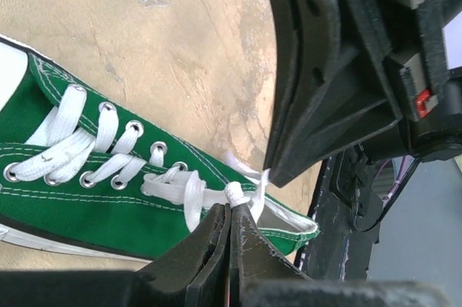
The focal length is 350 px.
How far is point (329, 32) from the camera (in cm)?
13.2
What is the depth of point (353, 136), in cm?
19.5
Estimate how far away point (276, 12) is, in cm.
16.1
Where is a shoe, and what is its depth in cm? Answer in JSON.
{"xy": [35, 164], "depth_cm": 15.9}
